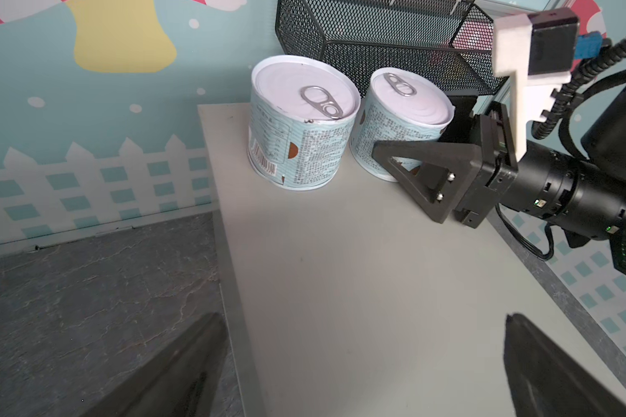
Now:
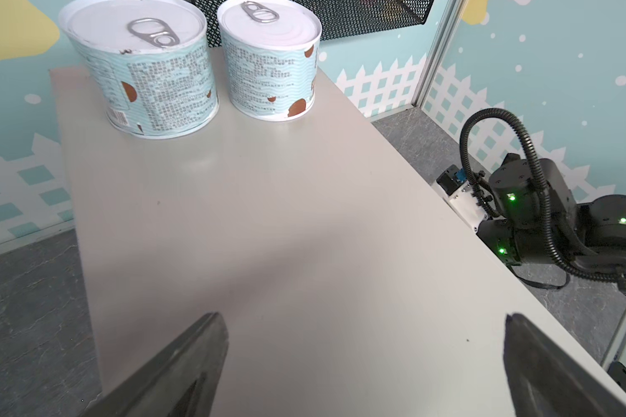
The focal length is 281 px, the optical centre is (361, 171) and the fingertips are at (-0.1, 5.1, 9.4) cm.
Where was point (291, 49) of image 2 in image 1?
[432, 127]
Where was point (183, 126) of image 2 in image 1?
[316, 181]
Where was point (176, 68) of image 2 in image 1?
[335, 135]
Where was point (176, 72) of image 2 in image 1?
[333, 138]
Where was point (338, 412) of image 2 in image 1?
out of view
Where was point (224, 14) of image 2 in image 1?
[372, 83]
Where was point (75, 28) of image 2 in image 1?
[262, 89]
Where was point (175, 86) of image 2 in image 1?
[327, 149]
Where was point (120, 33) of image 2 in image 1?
[296, 98]
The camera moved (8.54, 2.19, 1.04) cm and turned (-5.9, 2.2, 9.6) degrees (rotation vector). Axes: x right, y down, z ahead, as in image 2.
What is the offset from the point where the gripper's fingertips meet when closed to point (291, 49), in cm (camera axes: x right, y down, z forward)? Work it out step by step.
Match in image 1: (432, 127)
Lens distortion: small
Without the rotation = (432, 127) rotated by (5.9, -2.2, -9.6) degrees = (411, 87)
Shift in x = 411 - 291 = 120 px
Pixels from centre = 411 - 361 = 50 px
Depth = (focal length * move right - pixels from centre * move ahead) / shift = (281 * 8.54 - 50 * 1.04) / 120 = (2399.74 - 52) / 120 = 2347.74 / 120 = 19.6 cm
Right of the camera ~ -5.0 cm
Down from the camera ~ -8.0 cm
Offset = (right, down, depth) - fingertips = (-5.0, -8.0, 19.6) - (-0.1, 5.1, 9.4) = (-4.9, -13.1, 10.2) cm
If I closed now, would that point be between the fingertips? no
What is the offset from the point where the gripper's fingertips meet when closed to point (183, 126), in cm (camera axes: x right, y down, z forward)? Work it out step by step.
Match in image 1: (316, 181)
Lens distortion: small
Without the rotation = (316, 181) rotated by (5.9, -2.2, -9.6) degrees = (305, 160)
Shift in x = 305 - 183 = 122 px
Pixels from centre = 305 - 361 = -56 px
Depth = (focal length * move right - pixels from centre * move ahead) / shift = (281 * 8.54 - (-56) * 1.04) / 122 = (2399.74 - (-58.24)) / 122 = 2457.98 / 122 = 20.1 cm
Right of the camera ~ -12.8 cm
Down from the camera ~ -3.0 cm
Offset = (right, down, depth) - fingertips = (-12.8, -3.0, 20.1) - (-0.1, 5.1, 9.4) = (-12.7, -8.1, 10.7) cm
If I closed now, would that point be between the fingertips? no
